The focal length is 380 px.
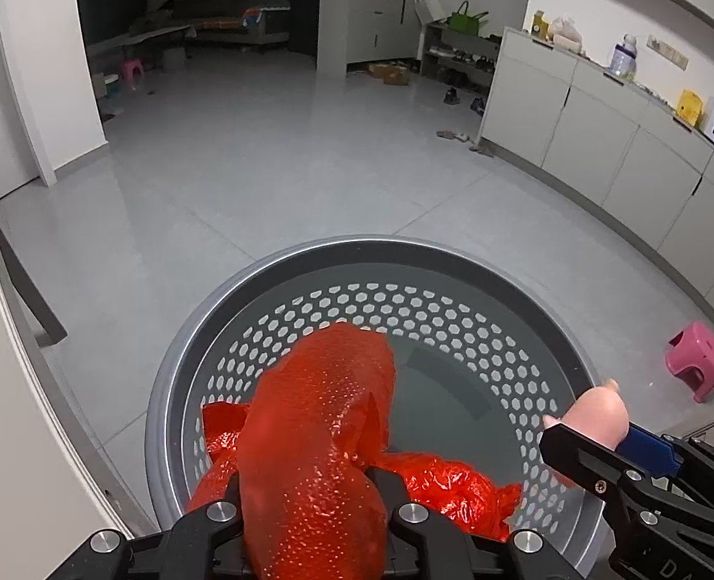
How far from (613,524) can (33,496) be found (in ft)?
0.74

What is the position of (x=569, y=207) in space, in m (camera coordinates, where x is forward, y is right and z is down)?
(1.904, 1.222, -0.511)

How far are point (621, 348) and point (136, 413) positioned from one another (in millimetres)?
1692

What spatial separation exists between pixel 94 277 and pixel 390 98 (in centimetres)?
243.6

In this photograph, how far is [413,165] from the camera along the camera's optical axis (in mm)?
1885

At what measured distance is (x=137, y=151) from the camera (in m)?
1.82

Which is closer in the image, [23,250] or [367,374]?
[367,374]

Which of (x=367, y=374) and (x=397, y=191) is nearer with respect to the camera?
(x=367, y=374)

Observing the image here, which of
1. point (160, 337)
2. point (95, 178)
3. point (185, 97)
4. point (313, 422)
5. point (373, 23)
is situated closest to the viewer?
point (313, 422)

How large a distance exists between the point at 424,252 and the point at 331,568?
0.23 m

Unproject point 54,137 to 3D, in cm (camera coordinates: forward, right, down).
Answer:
(149.4, -162.6, -94.3)

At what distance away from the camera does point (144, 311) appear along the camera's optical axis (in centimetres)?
106.6

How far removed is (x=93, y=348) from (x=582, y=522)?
122.4 centimetres

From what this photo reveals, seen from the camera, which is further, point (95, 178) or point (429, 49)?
point (429, 49)

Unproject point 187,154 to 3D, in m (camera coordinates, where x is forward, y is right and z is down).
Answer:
(1.786, -0.871, -0.752)

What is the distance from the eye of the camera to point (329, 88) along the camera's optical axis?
2.72 metres

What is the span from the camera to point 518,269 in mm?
1425

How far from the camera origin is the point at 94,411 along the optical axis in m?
0.81

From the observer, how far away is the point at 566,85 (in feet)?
5.20

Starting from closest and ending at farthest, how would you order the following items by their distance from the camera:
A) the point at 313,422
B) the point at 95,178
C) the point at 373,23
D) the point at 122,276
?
1. the point at 313,422
2. the point at 122,276
3. the point at 95,178
4. the point at 373,23

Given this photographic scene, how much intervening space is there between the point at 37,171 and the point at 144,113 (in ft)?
3.01

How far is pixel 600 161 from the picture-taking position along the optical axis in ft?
5.54

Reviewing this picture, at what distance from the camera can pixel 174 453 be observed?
0.484 feet
